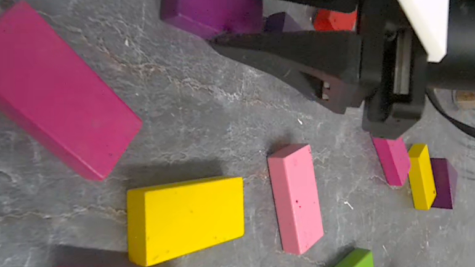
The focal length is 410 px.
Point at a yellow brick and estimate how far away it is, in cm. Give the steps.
Position in the image: (182, 218)
Opposite edges: (180, 183), (190, 253)
Size in pixels = √((190 - 180)² + (253 - 183)²) = 71 px
True size ≈ 3.1 cm
Distance = focal length · true size / size in pixels = 410 · 3.1 / 71 = 17.9 cm
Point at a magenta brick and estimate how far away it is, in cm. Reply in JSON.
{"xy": [18, 64], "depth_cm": 13.6}
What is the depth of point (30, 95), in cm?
13.9
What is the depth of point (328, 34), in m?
0.181
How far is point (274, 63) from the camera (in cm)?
21.1
